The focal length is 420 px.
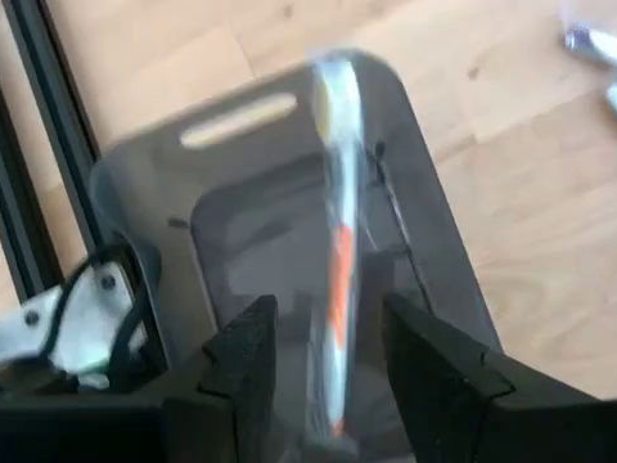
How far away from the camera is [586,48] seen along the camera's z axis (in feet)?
0.739

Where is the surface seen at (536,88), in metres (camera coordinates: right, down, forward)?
(0.122, -0.077, 0.228)

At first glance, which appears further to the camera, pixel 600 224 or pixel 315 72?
pixel 600 224

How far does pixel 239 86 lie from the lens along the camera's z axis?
0.258 meters

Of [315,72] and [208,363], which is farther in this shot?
[315,72]

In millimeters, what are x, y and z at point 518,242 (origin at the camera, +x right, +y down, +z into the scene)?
(110, 6, 224)

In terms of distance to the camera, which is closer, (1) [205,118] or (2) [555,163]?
(1) [205,118]

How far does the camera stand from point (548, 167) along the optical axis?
8.83 inches

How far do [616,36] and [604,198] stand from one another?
0.278 feet

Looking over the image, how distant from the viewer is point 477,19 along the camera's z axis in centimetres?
23.6

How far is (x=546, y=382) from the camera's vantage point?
64mm

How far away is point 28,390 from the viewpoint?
0.403 feet

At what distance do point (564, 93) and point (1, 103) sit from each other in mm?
352

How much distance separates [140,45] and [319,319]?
8.38 inches

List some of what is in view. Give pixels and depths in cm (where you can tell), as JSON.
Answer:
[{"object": "dark grey bin", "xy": [259, 219], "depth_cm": 24.9}, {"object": "orange accent", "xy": [341, 273]}]

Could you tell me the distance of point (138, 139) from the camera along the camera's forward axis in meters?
0.177

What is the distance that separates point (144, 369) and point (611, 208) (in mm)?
249

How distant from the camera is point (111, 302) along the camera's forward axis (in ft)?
0.675
